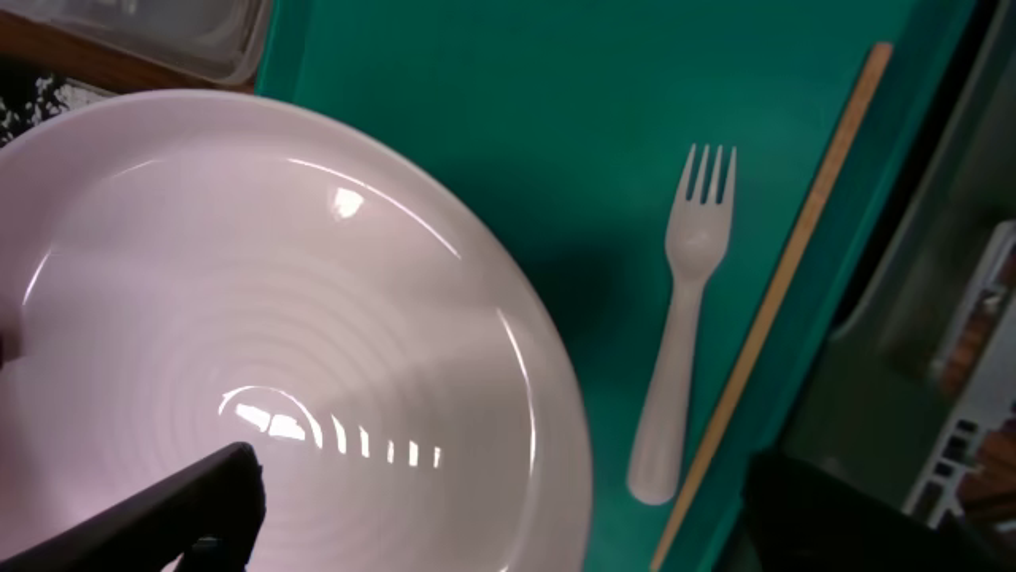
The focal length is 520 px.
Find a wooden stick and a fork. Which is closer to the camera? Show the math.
Wooden stick: at (880, 54), depth ≈ 19.3 cm
Fork: at (700, 215), depth ≈ 21.7 cm
Depths: 19.3 < 21.7
Closer to the camera: wooden stick
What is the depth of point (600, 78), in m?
0.231
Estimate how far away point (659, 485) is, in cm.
23.1
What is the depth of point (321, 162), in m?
0.122
